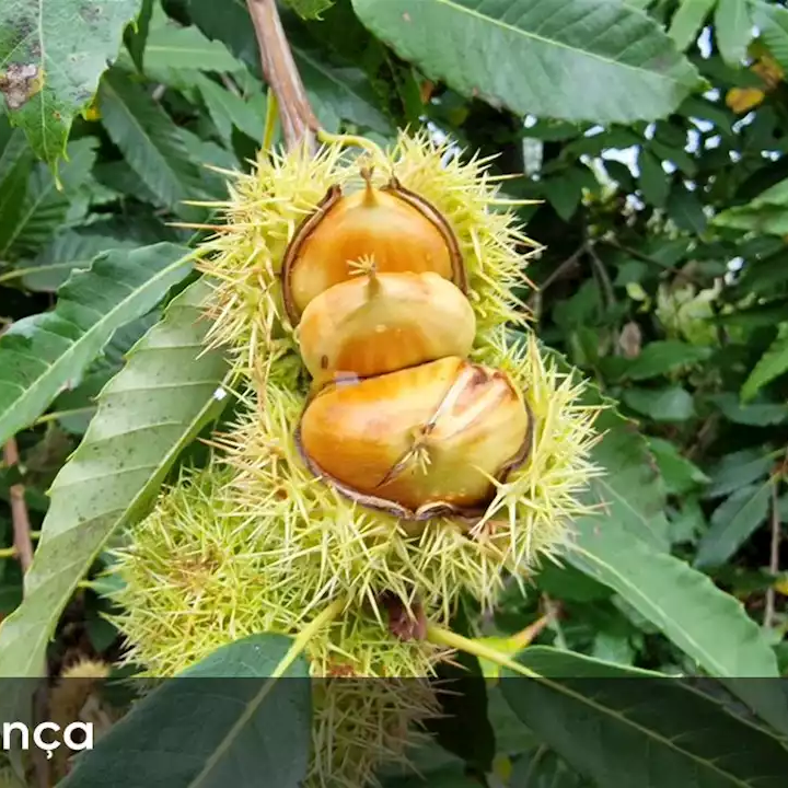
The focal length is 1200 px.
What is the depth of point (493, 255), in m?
0.197
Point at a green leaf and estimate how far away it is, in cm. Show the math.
Position in the image: (117, 470)
Endpoints: (0, 674), (207, 288)
Size in the image = sqrt((207 - 0)^2 + (674 - 288)^2) = 438 px
True size ≈ 7.3 cm
Distance from the camera = focal length * true size / size in the image = 1200 * 7.3 / 438 = 20.0 cm
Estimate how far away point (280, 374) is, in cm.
19.4
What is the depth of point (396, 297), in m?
0.179
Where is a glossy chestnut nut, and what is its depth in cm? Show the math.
Position in the image: (419, 438)
Endpoints: (298, 447), (531, 429)
Size in the image = sqrt((531 - 298)^2 + (447 - 429)^2) = 234 px
True size ≈ 3.5 cm
Distance from the camera = focal length * true size / size in the image = 1200 * 3.5 / 234 = 17.9 cm
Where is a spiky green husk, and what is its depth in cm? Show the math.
Position in the image: (436, 543)
Endpoints: (236, 514), (592, 473)
Size in the image = sqrt((592 - 236)^2 + (514 - 473)^2) = 358 px
True size ≈ 5.5 cm
Distance from the camera = focal length * true size / size in the image = 1200 * 5.5 / 358 = 18.4 cm
